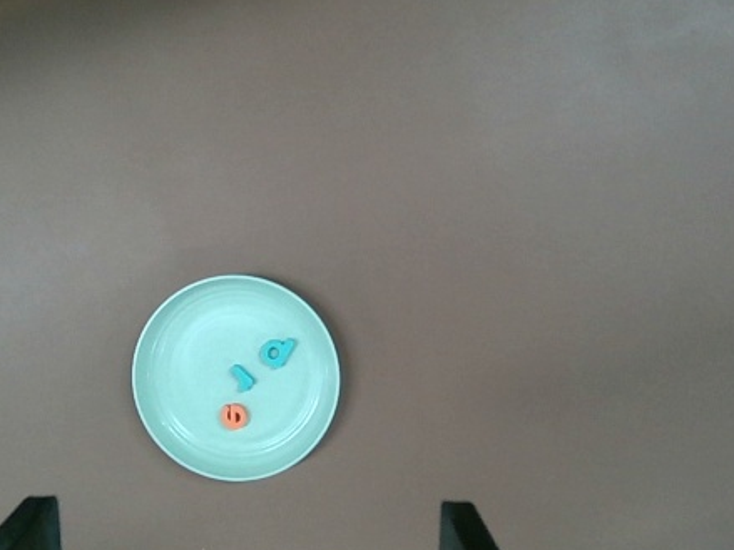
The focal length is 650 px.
For a 400 mm opening, is the blue plate narrow enough? Reply YES or NO.
YES.
